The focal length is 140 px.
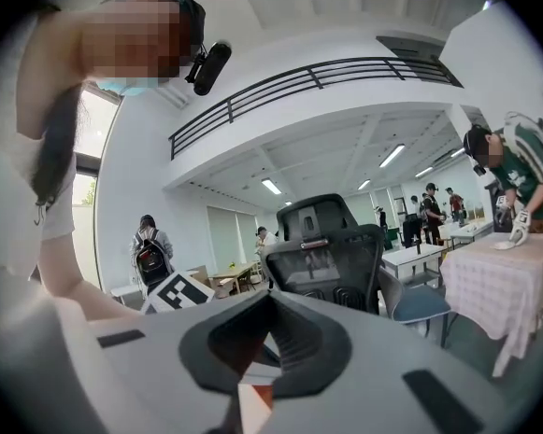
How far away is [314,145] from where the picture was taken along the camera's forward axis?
2434 millimetres

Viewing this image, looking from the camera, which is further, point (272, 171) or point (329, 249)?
point (272, 171)

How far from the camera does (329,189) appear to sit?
180.50 inches

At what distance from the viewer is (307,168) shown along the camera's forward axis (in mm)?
3254

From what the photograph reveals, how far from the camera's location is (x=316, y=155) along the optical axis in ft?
9.189

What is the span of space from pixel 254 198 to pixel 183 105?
10.652 ft

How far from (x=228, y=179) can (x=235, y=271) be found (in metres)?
2.051

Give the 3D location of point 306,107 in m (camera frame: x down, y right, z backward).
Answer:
(-1.396, 0.428, -1.525)

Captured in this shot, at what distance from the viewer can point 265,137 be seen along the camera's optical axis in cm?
175.0

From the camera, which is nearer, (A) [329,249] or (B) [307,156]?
(A) [329,249]

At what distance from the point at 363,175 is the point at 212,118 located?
166.55 inches

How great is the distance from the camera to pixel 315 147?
98.39 inches

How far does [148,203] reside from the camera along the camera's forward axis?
1.908 m

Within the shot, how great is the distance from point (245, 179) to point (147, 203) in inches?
81.85

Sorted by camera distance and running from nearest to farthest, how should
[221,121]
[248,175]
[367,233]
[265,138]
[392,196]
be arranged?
[367,233], [265,138], [221,121], [248,175], [392,196]

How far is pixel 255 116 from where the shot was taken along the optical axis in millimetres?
1742

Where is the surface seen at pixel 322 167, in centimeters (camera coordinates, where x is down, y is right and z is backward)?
(-124.9, 127.6, -332.0)

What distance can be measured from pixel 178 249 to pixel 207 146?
186.1cm

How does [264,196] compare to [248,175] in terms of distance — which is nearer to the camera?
[248,175]

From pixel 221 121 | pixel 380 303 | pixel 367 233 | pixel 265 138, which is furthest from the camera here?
pixel 221 121

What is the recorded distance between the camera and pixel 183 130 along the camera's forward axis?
2409 mm

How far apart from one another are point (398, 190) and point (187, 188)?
19.358 ft

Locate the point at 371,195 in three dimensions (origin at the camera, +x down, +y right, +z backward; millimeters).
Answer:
(-702, 3118, -3842)
